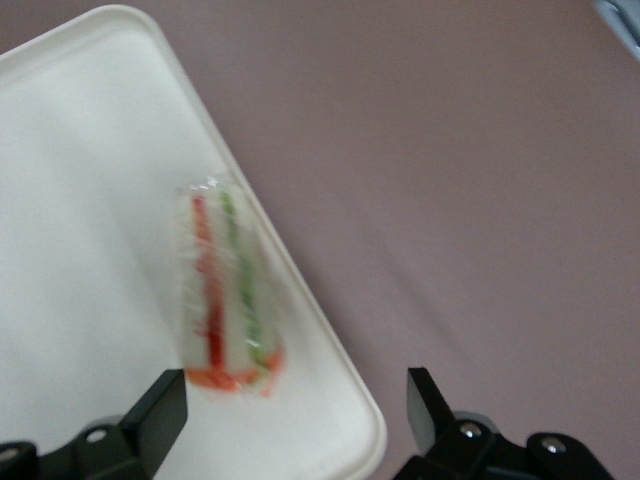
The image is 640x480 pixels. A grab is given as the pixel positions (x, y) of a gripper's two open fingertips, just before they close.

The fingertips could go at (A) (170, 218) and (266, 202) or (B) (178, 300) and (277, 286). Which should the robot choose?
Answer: B

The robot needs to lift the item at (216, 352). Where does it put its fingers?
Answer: [[173, 302], [281, 281]]

